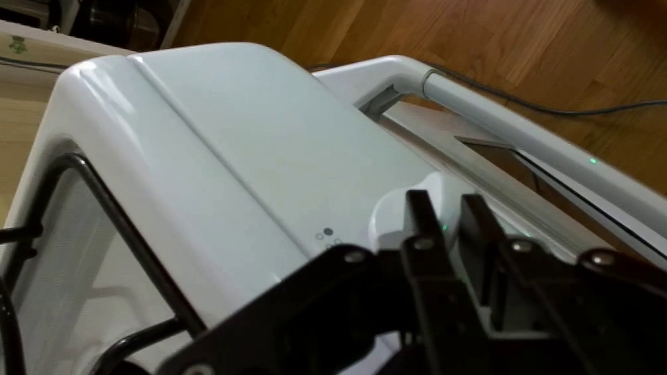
The point at (569, 336) — depth? [cm] Digits only. 8.6
Which one is farther, camera-wise: the point at (191, 71) or the point at (303, 226)? point at (191, 71)
Tell me if the point at (295, 263) is beyond 45 centimetres from the camera. Write 1 for yes and 0 for no. 0
Camera distance of the point at (140, 357)? [cm] Digits only. 23.1
How far does the camera sit from the point at (151, 338)? [cm] Digits only. 17.6
Estimate the camera's range to the point at (293, 46). [cm] Digits only. 140.0
Estimate the true distance between the point at (151, 338) and the point at (569, 336). [cm] Digits only. 14.1
What is the true 3D distance from the point at (293, 46) to the point at (303, 226)? [cm] Digits only. 128.4
